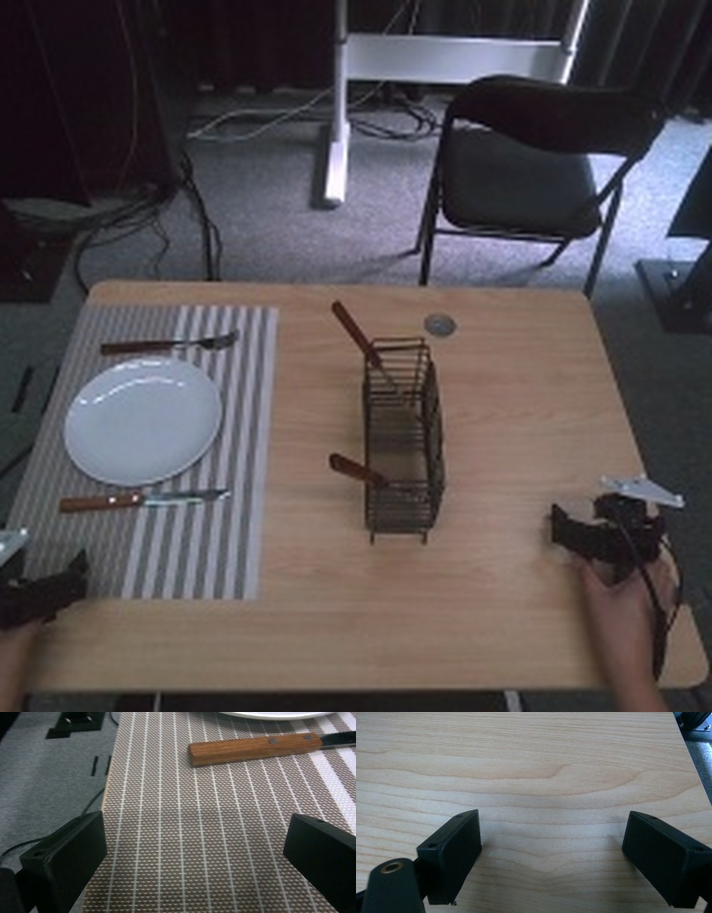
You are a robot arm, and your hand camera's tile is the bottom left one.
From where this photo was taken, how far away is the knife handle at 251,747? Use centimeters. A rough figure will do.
13 centimeters
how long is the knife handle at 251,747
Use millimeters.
100 millimeters
